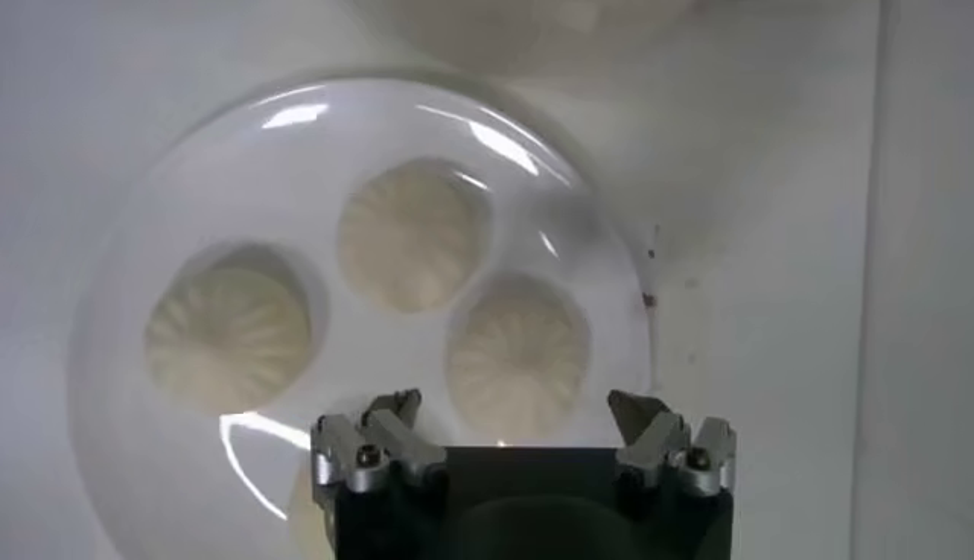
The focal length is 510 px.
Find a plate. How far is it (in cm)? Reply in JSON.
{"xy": [187, 470], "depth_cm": 27.7}
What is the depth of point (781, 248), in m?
0.326
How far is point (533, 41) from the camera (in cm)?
32.1
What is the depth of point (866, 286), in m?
0.329
